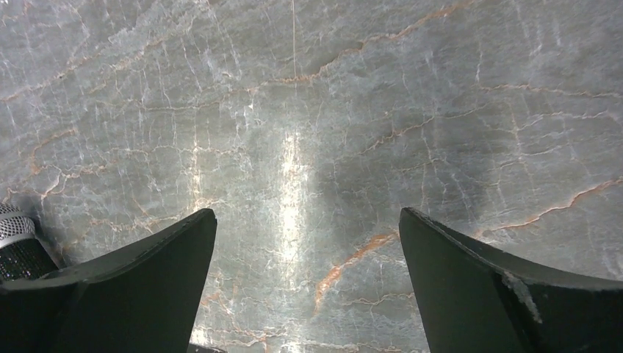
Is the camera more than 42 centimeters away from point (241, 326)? No.
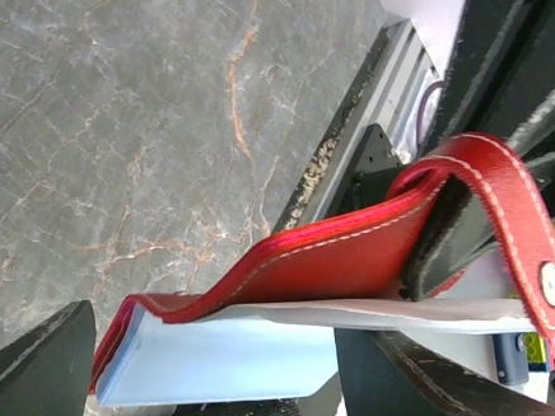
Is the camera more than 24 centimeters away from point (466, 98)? No.
